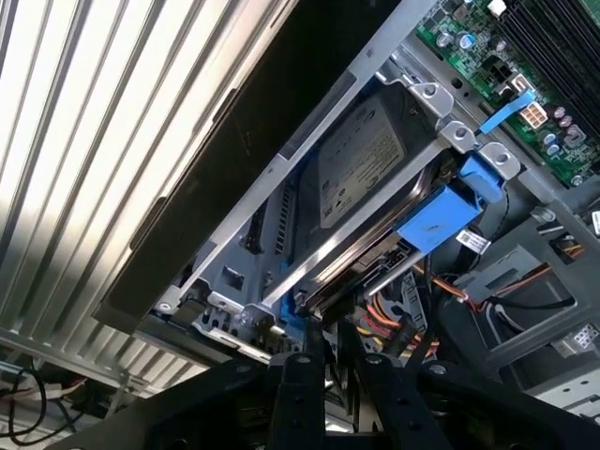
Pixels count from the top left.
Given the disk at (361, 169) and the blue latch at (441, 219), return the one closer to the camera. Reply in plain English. The blue latch is nearer.
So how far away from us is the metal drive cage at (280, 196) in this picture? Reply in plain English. Around 10.5 inches.
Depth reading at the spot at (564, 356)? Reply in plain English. Somewhere near 9.5 inches.
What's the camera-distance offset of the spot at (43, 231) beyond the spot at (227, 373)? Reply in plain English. Something like 10.1 inches.
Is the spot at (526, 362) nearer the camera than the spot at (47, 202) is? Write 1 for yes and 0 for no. 1
